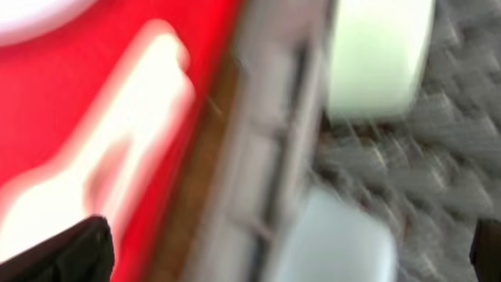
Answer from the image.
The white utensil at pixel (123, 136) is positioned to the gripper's left.
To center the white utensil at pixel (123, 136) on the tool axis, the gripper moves 0.097 meters left and 0.040 meters down.
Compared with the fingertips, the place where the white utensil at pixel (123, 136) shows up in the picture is higher.
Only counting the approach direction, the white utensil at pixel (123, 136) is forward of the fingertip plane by 0.115 meters.
